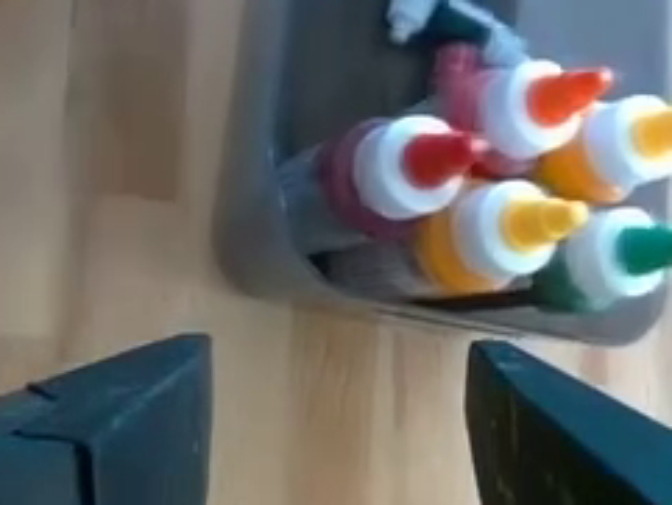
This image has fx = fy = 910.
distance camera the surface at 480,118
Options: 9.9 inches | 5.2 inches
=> 9.9 inches
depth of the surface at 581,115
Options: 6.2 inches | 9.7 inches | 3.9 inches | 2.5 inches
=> 9.7 inches
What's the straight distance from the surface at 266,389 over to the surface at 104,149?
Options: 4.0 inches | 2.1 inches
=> 4.0 inches
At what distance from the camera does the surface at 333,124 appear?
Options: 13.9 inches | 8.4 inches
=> 13.9 inches
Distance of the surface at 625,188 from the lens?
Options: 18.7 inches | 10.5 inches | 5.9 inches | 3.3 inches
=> 10.5 inches
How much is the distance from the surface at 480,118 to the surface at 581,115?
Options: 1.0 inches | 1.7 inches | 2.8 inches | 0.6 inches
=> 1.0 inches
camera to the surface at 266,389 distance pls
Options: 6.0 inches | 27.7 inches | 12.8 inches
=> 12.8 inches
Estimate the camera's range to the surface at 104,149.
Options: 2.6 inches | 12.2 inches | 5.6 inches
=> 12.2 inches
